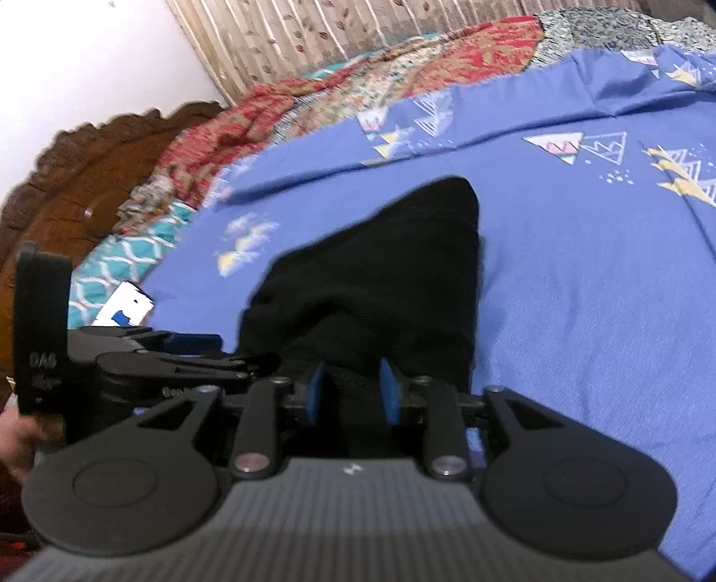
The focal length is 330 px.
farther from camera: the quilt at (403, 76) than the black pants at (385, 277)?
Yes
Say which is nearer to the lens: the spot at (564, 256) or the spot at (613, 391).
The spot at (613, 391)
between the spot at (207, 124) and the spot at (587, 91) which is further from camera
The spot at (207, 124)
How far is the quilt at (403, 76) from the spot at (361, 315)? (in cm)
~64.2 centimeters
